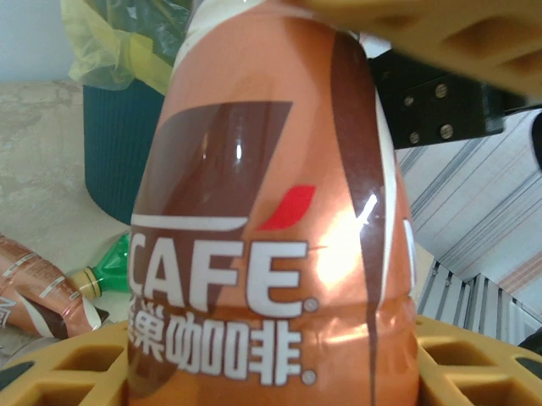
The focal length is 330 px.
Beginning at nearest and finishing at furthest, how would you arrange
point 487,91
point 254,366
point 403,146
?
point 254,366 < point 487,91 < point 403,146

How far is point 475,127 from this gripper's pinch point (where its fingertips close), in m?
0.091

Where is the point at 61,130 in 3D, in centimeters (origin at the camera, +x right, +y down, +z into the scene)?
(-30.8, -10.5, 48.8)

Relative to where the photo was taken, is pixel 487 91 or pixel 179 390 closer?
pixel 179 390

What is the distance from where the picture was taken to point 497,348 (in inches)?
2.48

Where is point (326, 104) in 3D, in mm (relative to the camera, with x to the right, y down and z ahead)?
(10, -16, 55)

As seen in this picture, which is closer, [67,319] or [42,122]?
[67,319]

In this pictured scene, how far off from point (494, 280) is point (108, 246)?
0.710 metres

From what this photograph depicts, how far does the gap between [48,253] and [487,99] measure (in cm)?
39.0

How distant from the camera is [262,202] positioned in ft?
0.168

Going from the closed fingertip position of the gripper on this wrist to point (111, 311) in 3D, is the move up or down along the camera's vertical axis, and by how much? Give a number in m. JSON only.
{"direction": "down", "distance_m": 0.075}

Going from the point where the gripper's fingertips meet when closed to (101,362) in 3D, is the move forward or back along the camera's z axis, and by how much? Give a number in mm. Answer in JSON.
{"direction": "back", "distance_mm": 26}

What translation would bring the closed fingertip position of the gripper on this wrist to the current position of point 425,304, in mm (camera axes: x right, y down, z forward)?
(260, 136, 448)

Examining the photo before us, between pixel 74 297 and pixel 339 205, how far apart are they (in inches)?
11.60

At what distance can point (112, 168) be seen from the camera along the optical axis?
36.3cm

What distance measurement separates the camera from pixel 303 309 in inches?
1.90

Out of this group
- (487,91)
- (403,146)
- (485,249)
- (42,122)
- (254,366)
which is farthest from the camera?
(485,249)

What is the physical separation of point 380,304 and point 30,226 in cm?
41.0

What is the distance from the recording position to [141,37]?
243 mm

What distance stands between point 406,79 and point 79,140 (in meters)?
0.494

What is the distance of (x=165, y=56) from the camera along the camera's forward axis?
24.8 centimetres

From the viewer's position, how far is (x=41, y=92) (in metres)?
0.538

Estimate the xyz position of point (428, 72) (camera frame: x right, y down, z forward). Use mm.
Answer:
(59, -47, 120)

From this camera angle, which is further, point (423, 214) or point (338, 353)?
point (423, 214)

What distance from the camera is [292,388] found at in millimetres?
47

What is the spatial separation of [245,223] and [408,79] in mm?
110

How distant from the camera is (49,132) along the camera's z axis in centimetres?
47.7
